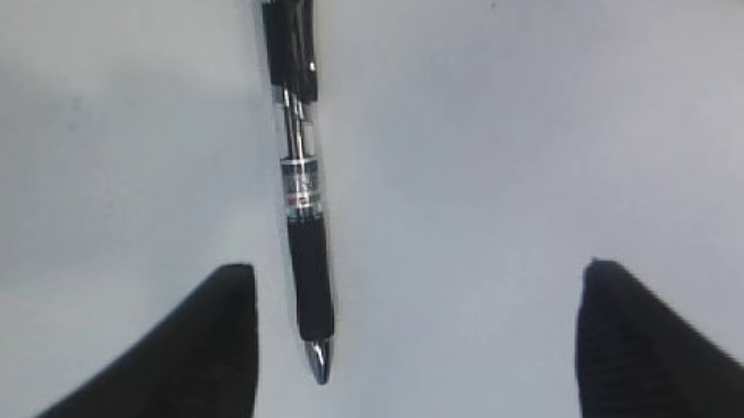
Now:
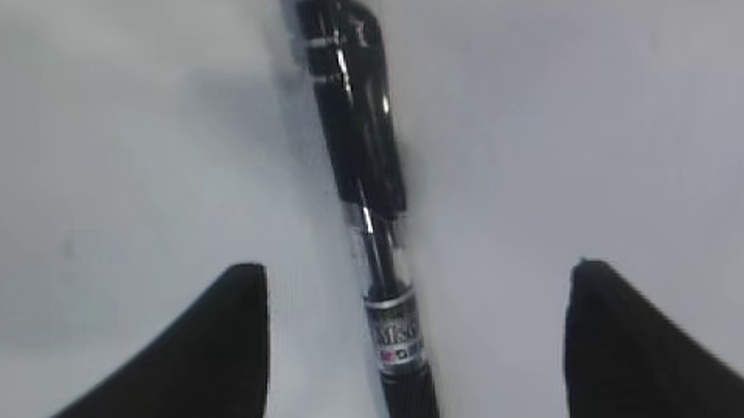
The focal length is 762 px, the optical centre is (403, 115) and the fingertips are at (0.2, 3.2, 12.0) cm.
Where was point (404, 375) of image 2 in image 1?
[303, 217]
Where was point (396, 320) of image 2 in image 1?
[302, 175]
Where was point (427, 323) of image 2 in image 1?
[325, 179]
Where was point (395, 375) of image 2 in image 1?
[297, 217]
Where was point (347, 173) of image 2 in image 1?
[277, 66]
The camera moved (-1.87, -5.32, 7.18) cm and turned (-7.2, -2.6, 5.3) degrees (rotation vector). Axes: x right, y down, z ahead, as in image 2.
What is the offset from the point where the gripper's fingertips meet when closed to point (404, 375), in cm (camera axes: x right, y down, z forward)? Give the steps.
In image 1: (303, 217)
Lens distortion: small
With the camera's turn undone = (303, 217) rotated by (7.2, 2.6, -5.3) degrees = (344, 128)
Shift in y = 128 - 375 = -247 px
Pixels from centre = 128 - 115 = 13 px
Depth = (focal length * move down - pixels from centre * move ahead) / shift = (762 * (-5.32) - 13 * 7.18) / (-247) = (-4053.84 - 93.34) / (-247) = -4147.18 / (-247) = 16.8 cm
Right of the camera = (x - centre x) * depth / focal length = (404 - 403) * 16.8 / 762 = 0.0 cm
Down from the camera = (y - centre y) * depth / focal length = (375 - 115) * 16.8 / 762 = 5.7 cm
Offset = (right, down, depth) - fingertips = (0.0, 5.7, 16.8) - (0.2, 3.2, 12.0) = (-0.2, 2.5, 4.8) cm
Would closing now pinch that exact spot? no
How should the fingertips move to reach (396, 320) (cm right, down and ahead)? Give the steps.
In image 1: (302, 175)
Lens distortion: small
With the camera's turn undone = (302, 175) rotated by (7.2, 2.6, -5.3) degrees = (339, 87)
Shift in y = 87 - 320 = -233 px
Pixels from centre = 87 - 115 = -28 px
Depth = (focal length * move down - pixels from centre * move ahead) / shift = (762 * (-5.32) - (-28) * 7.18) / (-233) = (-4053.84 - (-201.04)) / (-233) = -3852.8 / (-233) = 16.5 cm
Right of the camera = (x - centre x) * depth / focal length = (396 - 403) * 16.5 / 762 = -0.2 cm
Down from the camera = (y - centre y) * depth / focal length = (320 - 115) * 16.5 / 762 = 4.4 cm
Offset = (right, down, depth) - fingertips = (-0.2, 4.4, 16.5) - (0.2, 3.2, 12.0) = (-0.4, 1.2, 4.5) cm
Would closing now pinch that exact spot? no
